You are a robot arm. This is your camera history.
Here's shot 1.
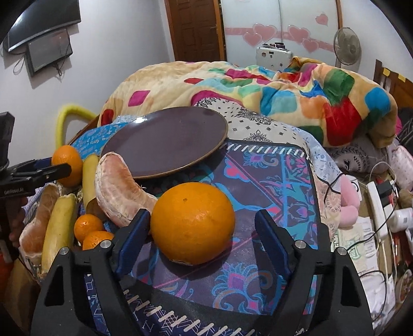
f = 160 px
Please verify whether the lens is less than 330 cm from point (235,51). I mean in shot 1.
Yes
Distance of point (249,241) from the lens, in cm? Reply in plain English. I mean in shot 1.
That's 11.7 cm.
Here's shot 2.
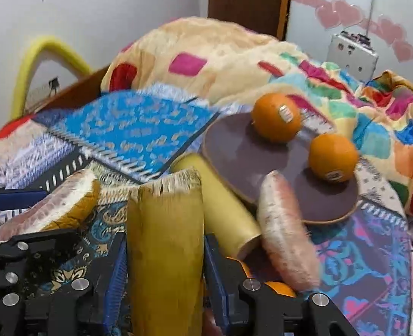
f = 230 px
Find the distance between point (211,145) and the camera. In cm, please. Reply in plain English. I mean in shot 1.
Looks like 19.0 cm.
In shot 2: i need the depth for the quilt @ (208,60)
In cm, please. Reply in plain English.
Close to 57.4 cm.
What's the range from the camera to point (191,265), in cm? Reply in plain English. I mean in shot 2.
It's about 9.9 cm away.
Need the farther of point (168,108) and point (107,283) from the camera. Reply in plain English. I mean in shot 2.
Point (168,108) lies farther out.
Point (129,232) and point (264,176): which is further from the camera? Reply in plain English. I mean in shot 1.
Looks like point (264,176).
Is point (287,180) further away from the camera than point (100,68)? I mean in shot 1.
No
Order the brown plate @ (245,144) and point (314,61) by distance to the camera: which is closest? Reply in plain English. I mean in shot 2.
The brown plate @ (245,144) is closer.
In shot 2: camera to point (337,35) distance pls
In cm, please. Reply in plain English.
The depth is 126.0 cm.
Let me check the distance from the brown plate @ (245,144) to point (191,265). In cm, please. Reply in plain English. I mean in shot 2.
Roughly 20.4 cm in a straight line.
